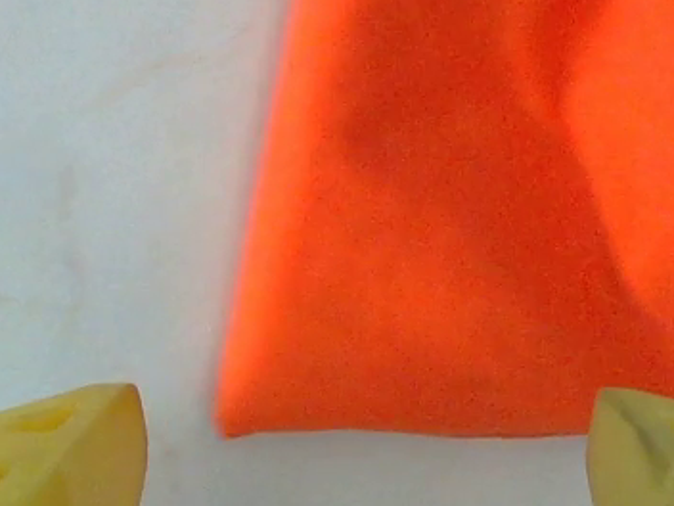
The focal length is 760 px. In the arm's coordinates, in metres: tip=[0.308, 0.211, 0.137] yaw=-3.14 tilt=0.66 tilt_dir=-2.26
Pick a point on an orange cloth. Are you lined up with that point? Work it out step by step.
Orange cloth: at (625, 115)
Where the gripper would land if lowered vertically: (166, 286)
Error right in the image ≈ 0.145 m
Error up in the image ≈ 0.051 m
Image right, in the arm's axes = (cos(yaw), sin(yaw)) = (cos(-3.14), sin(-3.14)) = (-1.000, -0.002)
Image up, in the arm's axes = (-sin(yaw), cos(yaw)) = (0.002, -1.000)
Move = error right × image right + error up × image up = 0.145 × (-1.000, -0.002) + 0.051 × (0.002, -1.000) = (-0.145, -0.051) m
Goal = tip + move = (0.308, 0.211) + (-0.145, -0.051) = (0.163, 0.160) m
Distance to move = √((-0.145)² + (-0.051)²) = 0.154 m
Lined up (within 0.02 m)? 0.154 ≥ 0.02, so no
